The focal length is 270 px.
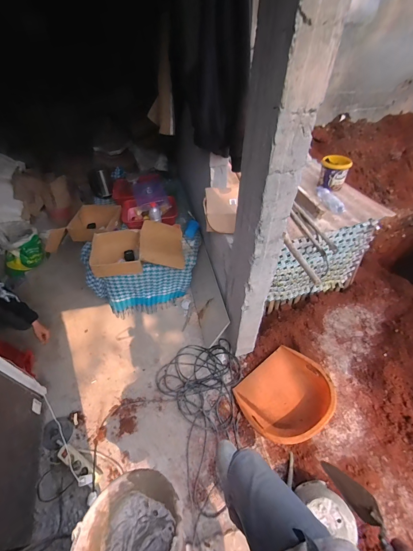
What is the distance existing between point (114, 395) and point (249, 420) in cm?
71.8

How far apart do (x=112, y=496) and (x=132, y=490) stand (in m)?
0.048

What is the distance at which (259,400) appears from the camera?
4.381 feet

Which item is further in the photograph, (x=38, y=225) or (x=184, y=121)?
(x=38, y=225)

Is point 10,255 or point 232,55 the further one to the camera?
point 10,255

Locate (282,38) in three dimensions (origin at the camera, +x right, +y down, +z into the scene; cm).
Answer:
(16.2, -50.0, 57.0)

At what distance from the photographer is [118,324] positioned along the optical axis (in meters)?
1.705

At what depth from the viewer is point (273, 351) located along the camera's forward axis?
147.4 cm

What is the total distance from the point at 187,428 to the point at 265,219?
3.520ft

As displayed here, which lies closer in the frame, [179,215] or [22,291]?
[179,215]

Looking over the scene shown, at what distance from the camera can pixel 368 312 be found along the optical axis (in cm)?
165.5

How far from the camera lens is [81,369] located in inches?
58.94

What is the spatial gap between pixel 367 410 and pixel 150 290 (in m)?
1.301

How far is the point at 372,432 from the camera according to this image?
123.9cm

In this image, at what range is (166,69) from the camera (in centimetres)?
145.1

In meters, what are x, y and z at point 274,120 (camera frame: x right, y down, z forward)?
(0.165, -0.377, 0.653)

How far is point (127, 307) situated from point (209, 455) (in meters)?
0.915

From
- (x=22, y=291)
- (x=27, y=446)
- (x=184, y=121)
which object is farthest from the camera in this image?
(x=22, y=291)

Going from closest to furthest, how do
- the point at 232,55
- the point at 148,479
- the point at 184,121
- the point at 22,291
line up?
the point at 148,479 < the point at 232,55 < the point at 184,121 < the point at 22,291

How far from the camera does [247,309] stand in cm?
118.2

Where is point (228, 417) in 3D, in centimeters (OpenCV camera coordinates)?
(11.1, 71.3, 133.0)

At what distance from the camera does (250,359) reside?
147.5 cm

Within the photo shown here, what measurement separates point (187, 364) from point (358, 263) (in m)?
1.189
